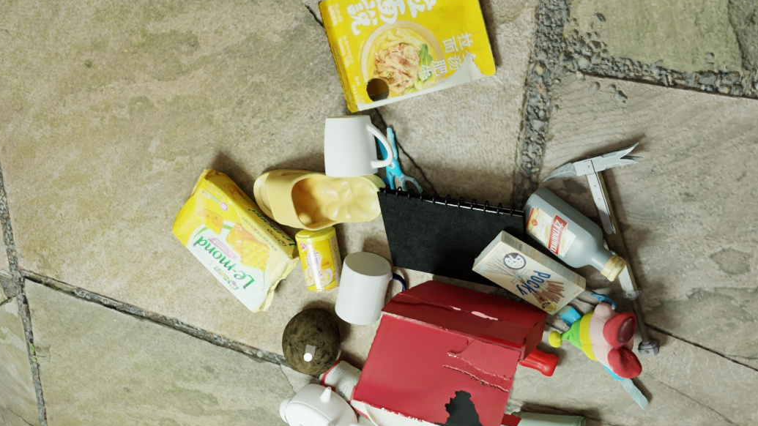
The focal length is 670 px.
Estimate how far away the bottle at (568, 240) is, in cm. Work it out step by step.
Edges: (525, 203), (620, 272)
Actual size ≈ 16.7 cm
Size in the image = √((620 - 525)² + (272 - 203)²) = 117 px
Distance from the camera = focal length · actual size / size in the image = 670 · 16.7 / 117 = 95.6 cm
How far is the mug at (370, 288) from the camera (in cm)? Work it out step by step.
Edges: (369, 251), (369, 325)
Actual size ≈ 12.4 cm
Size in the image = 325 - 251 = 74 px
Distance from the camera = focal length · actual size / size in the image = 670 · 12.4 / 74 = 112.3 cm
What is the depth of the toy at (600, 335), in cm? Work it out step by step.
Edges: (549, 332), (640, 373)
Actual size ≈ 14.7 cm
Size in the image = √((640 - 549)² + (373 - 332)²) = 100 px
Distance from the camera = focal length · actual size / size in the image = 670 · 14.7 / 100 = 98.5 cm
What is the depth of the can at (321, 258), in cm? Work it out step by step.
Edges: (314, 230), (326, 290)
Actual size ≈ 10.4 cm
Size in the image = √((326 - 314)² + (290 - 230)²) = 61 px
Distance from the camera = focal length · actual size / size in the image = 670 · 10.4 / 61 = 114.2 cm
